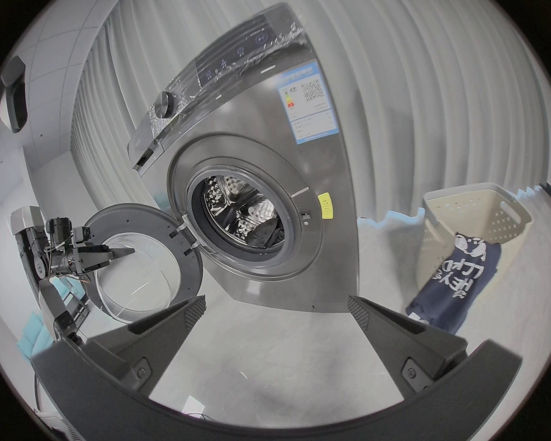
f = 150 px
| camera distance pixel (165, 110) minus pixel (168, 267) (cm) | -19 |
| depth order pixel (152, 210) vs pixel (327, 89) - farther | pixel (152, 210) |
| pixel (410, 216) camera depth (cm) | 73 |
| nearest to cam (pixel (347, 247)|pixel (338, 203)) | pixel (338, 203) |
